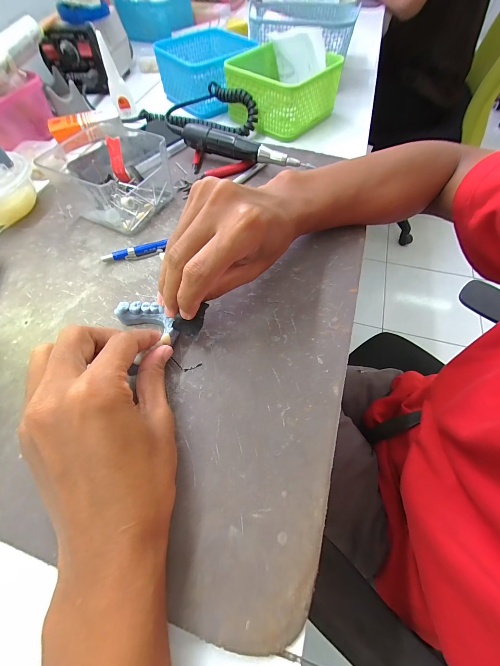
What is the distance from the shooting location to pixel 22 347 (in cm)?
22.1

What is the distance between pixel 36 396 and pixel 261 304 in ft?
0.564

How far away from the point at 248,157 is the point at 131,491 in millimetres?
362

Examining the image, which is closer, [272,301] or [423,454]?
[272,301]

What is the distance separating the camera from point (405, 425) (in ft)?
1.208

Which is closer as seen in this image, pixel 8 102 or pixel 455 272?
pixel 8 102

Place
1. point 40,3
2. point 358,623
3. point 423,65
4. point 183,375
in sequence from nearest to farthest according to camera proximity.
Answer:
1. point 183,375
2. point 358,623
3. point 40,3
4. point 423,65

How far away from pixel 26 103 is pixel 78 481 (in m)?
0.494

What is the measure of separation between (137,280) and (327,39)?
458 millimetres

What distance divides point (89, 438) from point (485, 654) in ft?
0.864

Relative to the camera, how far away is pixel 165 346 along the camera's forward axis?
19.6 cm

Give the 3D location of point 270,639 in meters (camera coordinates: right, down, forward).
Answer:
(0.011, 0.162, 0.136)

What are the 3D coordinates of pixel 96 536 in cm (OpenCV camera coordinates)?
(-7.2, 9.5, 12.1)

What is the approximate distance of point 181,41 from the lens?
0.411 metres

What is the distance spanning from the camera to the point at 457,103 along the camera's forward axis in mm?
967

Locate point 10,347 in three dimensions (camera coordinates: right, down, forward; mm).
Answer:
(-206, 12, 222)

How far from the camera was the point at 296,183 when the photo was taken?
22.5 centimetres

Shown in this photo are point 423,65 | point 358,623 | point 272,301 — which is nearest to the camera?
point 272,301

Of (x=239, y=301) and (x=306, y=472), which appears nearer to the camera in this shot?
(x=306, y=472)

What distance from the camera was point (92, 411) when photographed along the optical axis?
12.2cm

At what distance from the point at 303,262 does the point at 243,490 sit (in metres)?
0.207

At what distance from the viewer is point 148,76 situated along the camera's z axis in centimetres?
50.0

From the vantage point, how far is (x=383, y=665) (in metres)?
0.253
